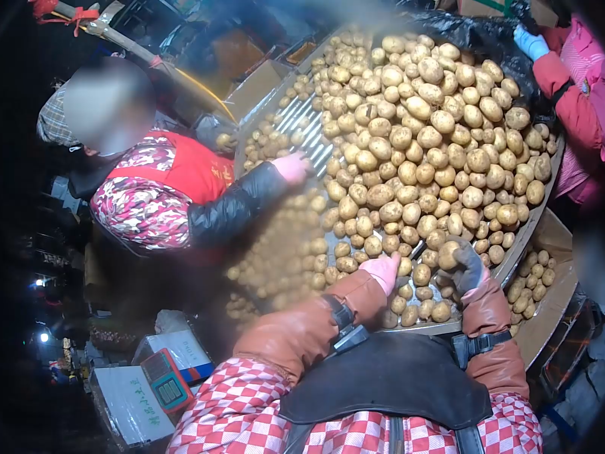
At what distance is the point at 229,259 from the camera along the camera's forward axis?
2.699 ft

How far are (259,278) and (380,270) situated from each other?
1.377ft

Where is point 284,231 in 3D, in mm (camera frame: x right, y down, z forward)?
(-55, 14, 726)

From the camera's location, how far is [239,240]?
0.798m

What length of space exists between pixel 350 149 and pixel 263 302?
0.549 meters

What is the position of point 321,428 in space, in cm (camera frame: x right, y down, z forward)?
(2.0, 18.9, 15.7)

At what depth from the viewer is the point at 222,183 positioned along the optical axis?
69.6 centimetres

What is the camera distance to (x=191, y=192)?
57.3 cm

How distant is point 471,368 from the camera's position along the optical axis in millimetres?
287

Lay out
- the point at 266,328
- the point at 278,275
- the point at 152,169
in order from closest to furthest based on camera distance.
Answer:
the point at 266,328, the point at 152,169, the point at 278,275

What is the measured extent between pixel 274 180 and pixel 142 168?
13.75 inches

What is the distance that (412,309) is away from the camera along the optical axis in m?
0.508

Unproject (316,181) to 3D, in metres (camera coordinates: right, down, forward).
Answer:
(0.044, -0.146, 0.731)

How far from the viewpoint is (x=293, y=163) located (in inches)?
25.64

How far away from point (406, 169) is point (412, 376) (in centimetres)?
46.6

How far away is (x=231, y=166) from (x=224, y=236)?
0.377m

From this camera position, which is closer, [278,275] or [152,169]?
[152,169]

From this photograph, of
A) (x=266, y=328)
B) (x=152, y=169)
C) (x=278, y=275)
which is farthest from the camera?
(x=278, y=275)

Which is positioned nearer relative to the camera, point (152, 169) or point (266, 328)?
point (266, 328)

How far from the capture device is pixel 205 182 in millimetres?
619

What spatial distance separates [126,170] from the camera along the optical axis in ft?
1.429

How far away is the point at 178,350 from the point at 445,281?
3.692 feet
